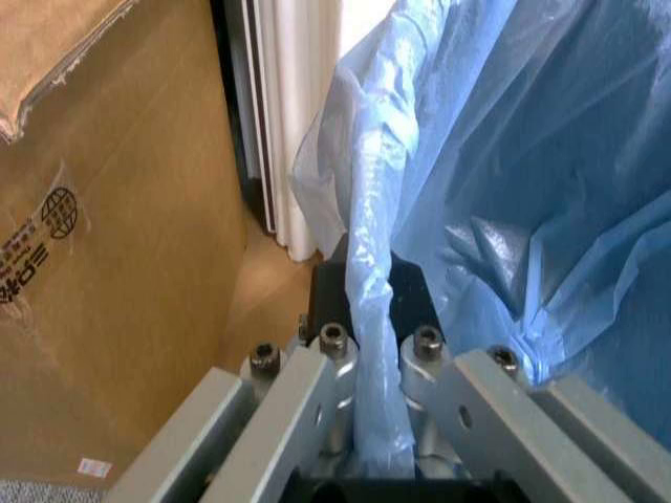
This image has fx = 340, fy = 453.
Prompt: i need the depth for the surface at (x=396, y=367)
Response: approx. 9.2 centimeters

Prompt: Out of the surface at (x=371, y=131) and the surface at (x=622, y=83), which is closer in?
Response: the surface at (x=371, y=131)

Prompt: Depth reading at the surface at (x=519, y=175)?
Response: approx. 21.4 centimeters

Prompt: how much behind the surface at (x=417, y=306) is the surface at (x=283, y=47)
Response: approx. 29.9 centimeters

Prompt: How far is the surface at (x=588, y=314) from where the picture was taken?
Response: approx. 21.9 centimeters

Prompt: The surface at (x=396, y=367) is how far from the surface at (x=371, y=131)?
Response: approx. 5.3 centimeters

